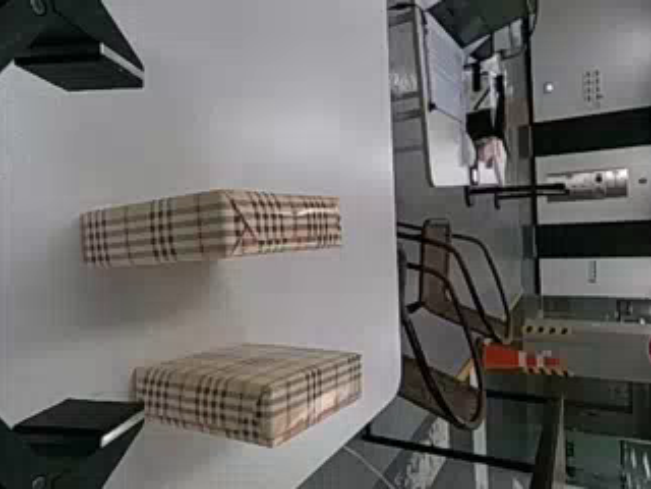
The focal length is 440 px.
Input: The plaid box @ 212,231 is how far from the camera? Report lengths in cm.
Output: 19.6
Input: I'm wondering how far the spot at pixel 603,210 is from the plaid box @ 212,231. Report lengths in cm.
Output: 978.5
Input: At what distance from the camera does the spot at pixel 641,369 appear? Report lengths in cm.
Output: 650.5
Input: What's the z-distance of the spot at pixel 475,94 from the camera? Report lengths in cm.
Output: 139.0
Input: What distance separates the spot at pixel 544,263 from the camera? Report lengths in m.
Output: 8.843
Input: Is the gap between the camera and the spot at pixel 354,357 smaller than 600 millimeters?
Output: Yes.
